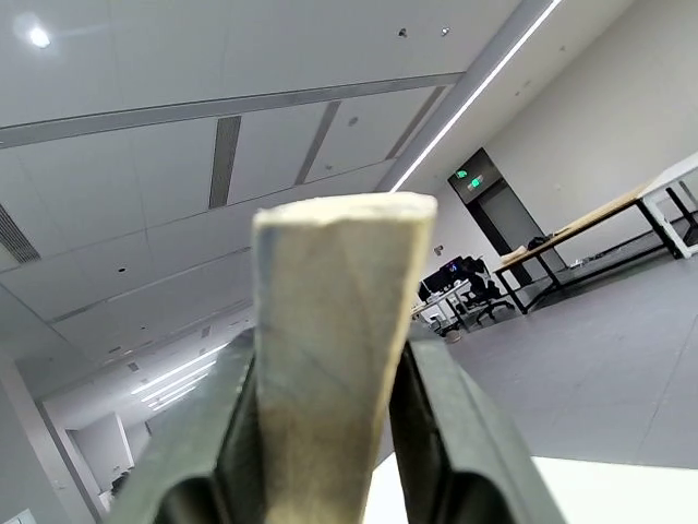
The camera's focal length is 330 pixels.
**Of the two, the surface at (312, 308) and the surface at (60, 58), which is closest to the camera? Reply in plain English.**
The surface at (312, 308), it seems.

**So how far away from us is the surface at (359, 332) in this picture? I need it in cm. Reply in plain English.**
About 6.1 cm from the camera.

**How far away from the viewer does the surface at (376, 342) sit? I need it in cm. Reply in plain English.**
Looks like 6.1 cm.

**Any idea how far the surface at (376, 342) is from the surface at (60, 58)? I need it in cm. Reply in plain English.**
About 199.2 cm, straight-line.

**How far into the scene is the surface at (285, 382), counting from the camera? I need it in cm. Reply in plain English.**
I'd say 6.3 cm.

